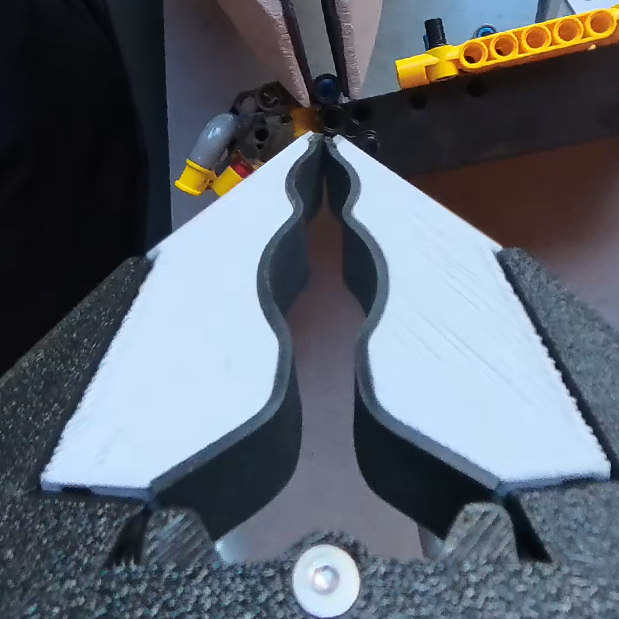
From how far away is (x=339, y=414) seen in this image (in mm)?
234

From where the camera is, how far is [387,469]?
0.078 meters

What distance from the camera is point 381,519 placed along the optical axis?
0.762ft

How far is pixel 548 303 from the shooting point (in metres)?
0.087

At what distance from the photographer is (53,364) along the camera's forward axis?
0.265 ft

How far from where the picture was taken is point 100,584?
0.188 feet

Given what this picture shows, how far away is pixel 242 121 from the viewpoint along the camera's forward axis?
15.6 centimetres

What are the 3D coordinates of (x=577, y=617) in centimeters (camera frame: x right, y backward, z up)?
(2.3, -5.4, -2.5)

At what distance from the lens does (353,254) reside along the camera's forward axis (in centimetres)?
10.7

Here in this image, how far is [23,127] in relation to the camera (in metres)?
0.273
